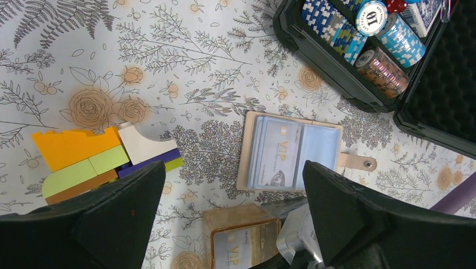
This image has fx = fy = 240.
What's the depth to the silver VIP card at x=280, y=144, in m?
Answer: Around 0.330 m.
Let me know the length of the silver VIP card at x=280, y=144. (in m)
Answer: Around 0.092 m.
